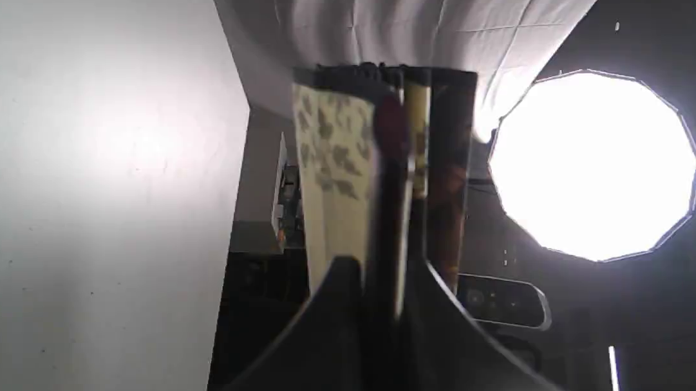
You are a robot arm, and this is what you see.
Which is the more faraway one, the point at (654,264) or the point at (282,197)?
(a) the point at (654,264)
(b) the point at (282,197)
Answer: a
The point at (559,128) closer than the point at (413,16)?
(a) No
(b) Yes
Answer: a
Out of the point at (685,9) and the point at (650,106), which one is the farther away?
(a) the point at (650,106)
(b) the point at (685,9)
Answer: b
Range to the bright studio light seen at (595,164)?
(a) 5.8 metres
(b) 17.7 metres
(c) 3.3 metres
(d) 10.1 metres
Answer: c
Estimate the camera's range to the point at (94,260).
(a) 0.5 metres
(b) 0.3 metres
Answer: b
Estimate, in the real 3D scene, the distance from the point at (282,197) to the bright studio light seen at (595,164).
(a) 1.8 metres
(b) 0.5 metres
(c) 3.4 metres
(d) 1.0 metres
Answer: a
